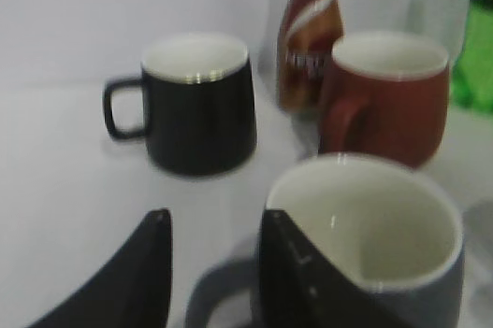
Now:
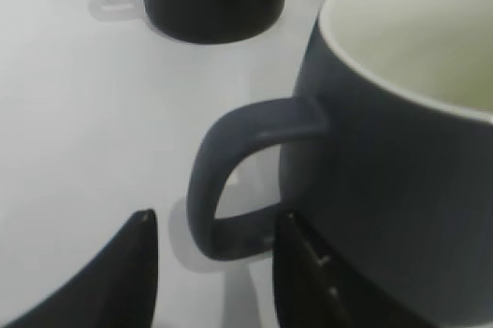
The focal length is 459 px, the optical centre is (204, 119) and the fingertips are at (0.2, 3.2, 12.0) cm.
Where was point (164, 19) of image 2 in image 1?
[162, 157]
